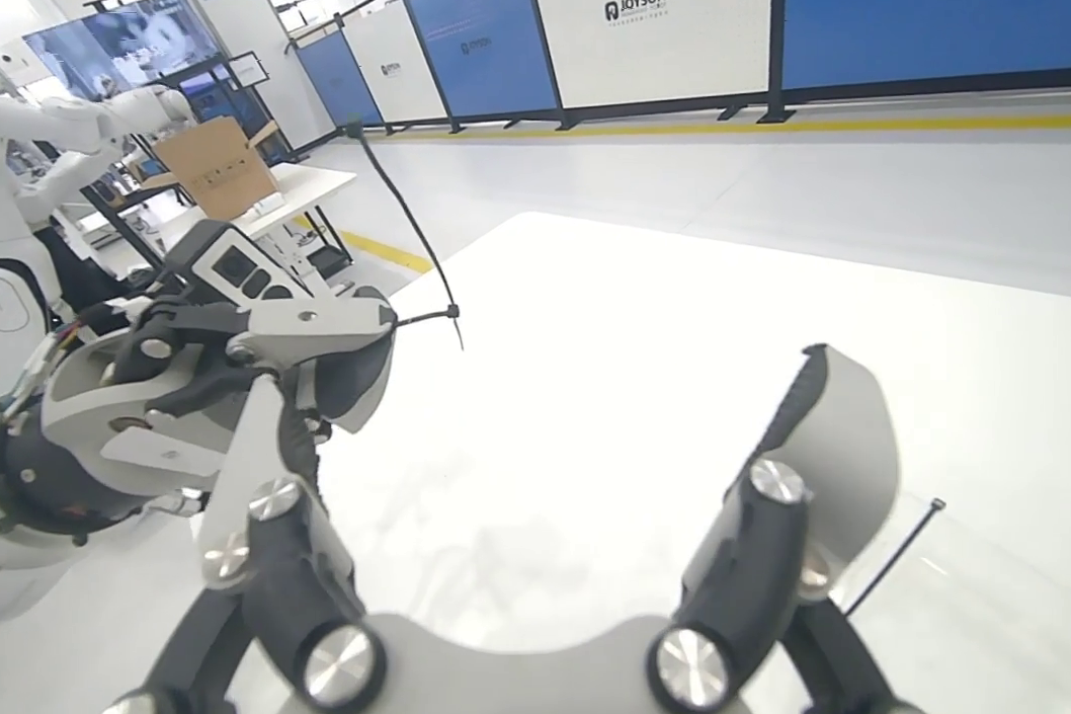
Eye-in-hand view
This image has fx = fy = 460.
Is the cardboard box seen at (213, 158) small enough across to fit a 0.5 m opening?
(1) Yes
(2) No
1

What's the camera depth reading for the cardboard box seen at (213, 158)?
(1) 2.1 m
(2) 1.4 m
2

